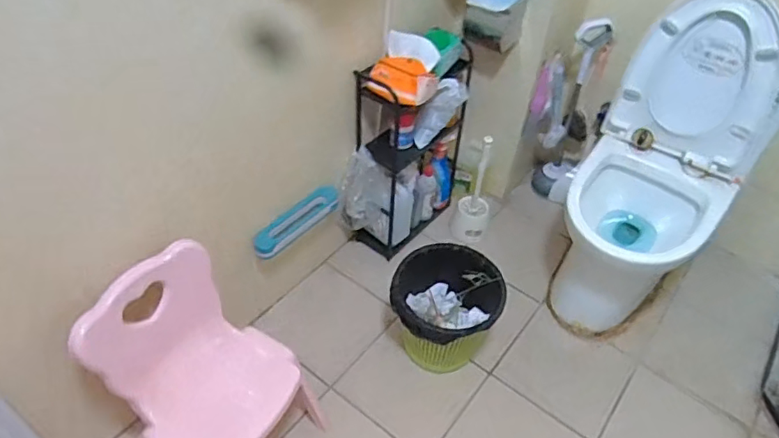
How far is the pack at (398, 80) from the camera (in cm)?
143.6
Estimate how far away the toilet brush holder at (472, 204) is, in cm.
176.4
